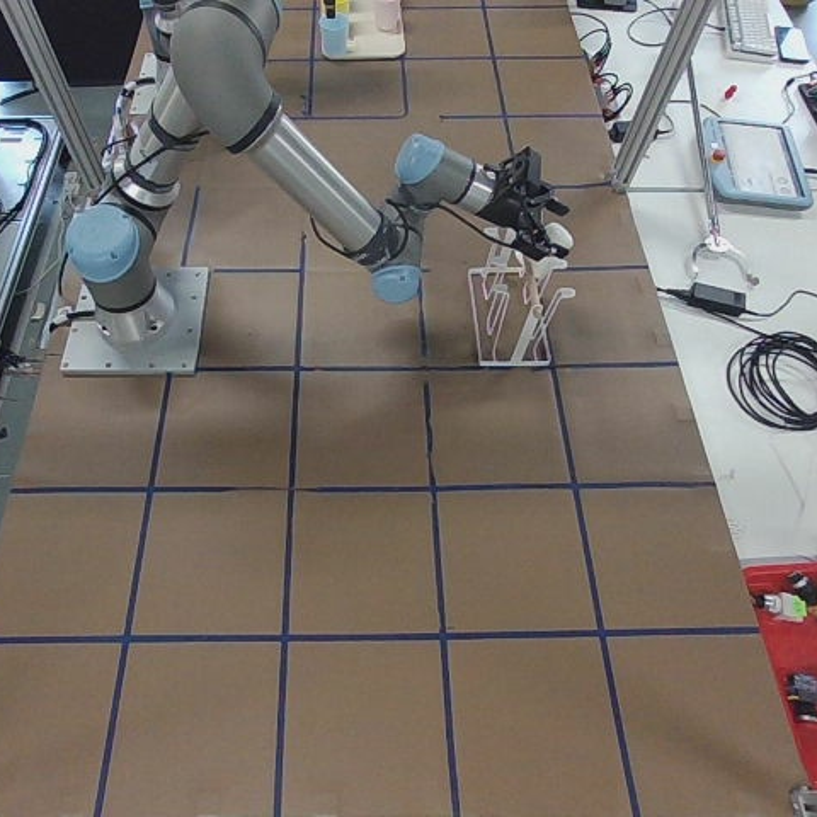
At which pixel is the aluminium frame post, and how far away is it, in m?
(686, 34), 1.098 m
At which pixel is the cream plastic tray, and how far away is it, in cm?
(370, 39), 169.6 cm
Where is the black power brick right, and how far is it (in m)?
(720, 298), 1.325 m
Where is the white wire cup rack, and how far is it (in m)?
(508, 332), 1.206 m
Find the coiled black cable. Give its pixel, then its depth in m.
(785, 382), 1.233 m
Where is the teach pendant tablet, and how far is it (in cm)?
(749, 164), 152.2 cm
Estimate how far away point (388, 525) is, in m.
1.03
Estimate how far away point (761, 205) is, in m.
1.46
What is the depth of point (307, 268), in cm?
130.3
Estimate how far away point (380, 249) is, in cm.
94.7
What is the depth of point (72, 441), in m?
1.11
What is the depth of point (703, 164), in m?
1.50
